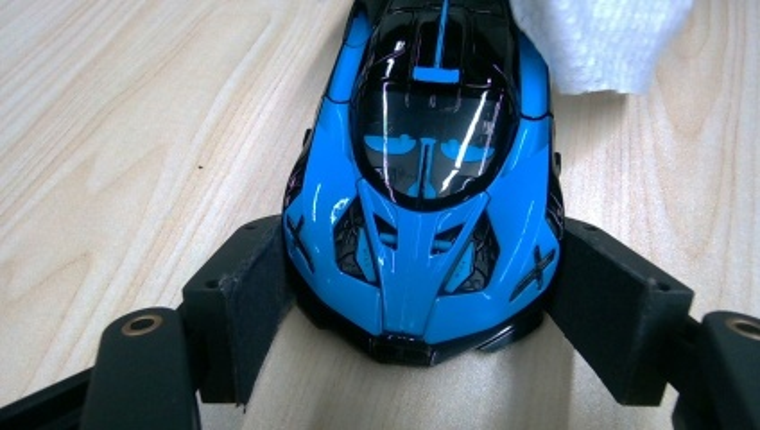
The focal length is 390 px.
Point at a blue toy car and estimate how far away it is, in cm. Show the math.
Pixel: (423, 219)
Opposite edges: (289, 182), (558, 182)
Apparent size = 558 - 289 = 269 px
Real size ≈ 6.0 cm
Depth = focal length × real size / apparent size = 390 × 6.0 / 269 = 8.7 cm
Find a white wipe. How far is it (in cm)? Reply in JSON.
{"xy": [599, 40], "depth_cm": 10.6}
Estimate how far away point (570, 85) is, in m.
0.097
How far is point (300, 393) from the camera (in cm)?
9.7
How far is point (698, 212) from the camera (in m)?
0.114
